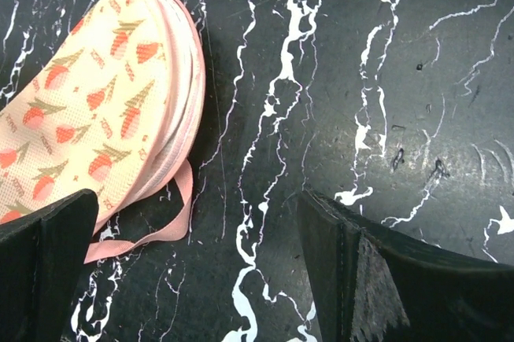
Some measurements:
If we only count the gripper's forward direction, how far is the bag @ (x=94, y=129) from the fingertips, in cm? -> 12.2
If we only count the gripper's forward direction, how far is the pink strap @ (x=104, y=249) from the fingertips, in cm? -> 4.5
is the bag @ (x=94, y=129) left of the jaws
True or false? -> True
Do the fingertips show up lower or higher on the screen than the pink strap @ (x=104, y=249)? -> Higher
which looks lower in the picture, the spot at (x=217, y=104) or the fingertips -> The fingertips
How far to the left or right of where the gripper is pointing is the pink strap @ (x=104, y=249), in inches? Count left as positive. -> 3.4
